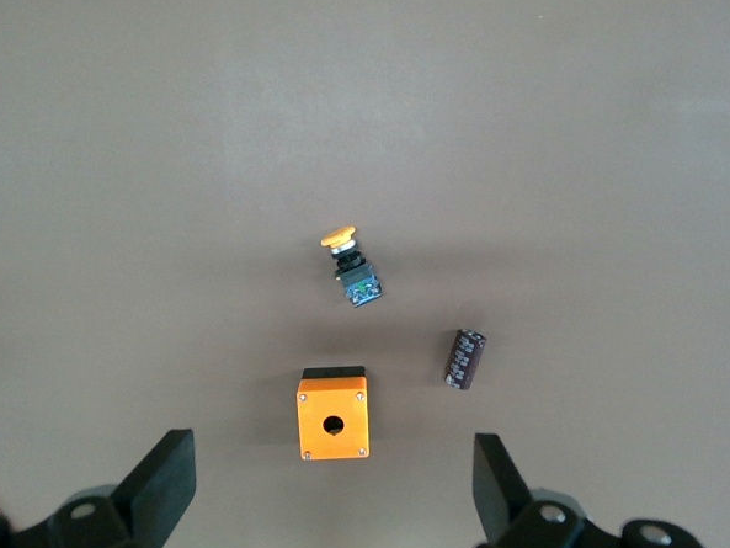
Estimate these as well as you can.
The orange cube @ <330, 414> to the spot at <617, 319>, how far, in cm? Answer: 34.3 centimetres.
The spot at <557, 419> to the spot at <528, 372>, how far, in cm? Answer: 7.2 centimetres.
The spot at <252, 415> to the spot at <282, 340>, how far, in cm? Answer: 10.0 centimetres.
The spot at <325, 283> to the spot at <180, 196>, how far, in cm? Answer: 18.1 centimetres.
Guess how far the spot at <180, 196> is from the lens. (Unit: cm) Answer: 50.8 centimetres.
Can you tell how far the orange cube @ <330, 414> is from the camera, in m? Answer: 0.493 metres.
